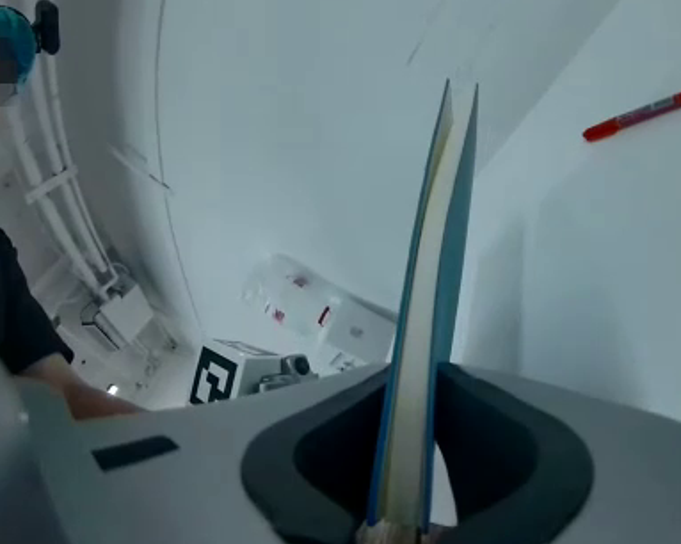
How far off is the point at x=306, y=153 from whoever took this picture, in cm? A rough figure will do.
About 95 cm from the camera.

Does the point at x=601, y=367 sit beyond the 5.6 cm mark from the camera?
yes

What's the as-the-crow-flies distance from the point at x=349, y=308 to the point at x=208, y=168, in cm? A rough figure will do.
Estimated: 99 cm.

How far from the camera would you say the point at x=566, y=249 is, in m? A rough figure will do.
Somewhere near 0.17 m.

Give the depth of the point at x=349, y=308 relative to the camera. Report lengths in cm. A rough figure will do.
The depth is 143 cm.

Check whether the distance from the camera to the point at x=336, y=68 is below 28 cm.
no

